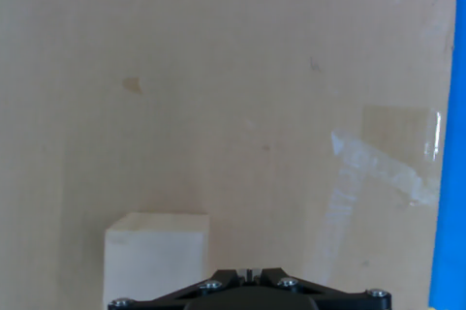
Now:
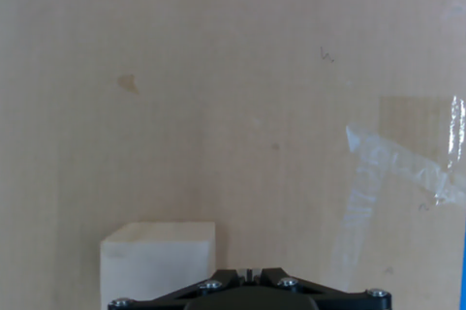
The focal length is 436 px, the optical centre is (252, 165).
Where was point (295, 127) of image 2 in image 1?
[284, 131]
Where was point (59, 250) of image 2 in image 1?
[63, 236]
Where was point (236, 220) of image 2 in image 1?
[228, 214]
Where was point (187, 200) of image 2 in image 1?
[183, 194]
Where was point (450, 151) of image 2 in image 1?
[425, 158]
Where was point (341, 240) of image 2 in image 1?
[323, 236]
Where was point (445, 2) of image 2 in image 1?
[426, 21]
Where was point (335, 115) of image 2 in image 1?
[322, 121]
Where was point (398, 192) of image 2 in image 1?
[376, 193]
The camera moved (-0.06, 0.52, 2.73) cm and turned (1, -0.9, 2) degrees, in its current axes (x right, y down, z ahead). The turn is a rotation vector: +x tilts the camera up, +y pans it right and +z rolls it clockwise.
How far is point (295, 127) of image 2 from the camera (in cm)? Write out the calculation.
In image 1: (284, 131)
Lens distortion: small
With the camera's turn undone = (284, 131) rotated by (-1, 0.9, -2) degrees = (290, 137)
Shift in y = 137 - 127 = 10 px
Pixels from centre = 137 - 165 = -28 px
Depth = (focal length * move down - pixels from centre * move ahead) / shift = (436 * 0.52 - (-28) * 2.73) / 10 = (226.72 - (-76.44)) / 10 = 303.16 / 10 = 30.3 cm
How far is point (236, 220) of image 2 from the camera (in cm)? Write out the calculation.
In image 1: (228, 214)
Lens distortion: small
With the camera's turn undone = (228, 214) rotated by (-1, 0.9, -2) degrees = (237, 222)
Shift in y = 222 - 220 = 2 px, too small to triangulate
Depth by eye ~ 30.7 cm
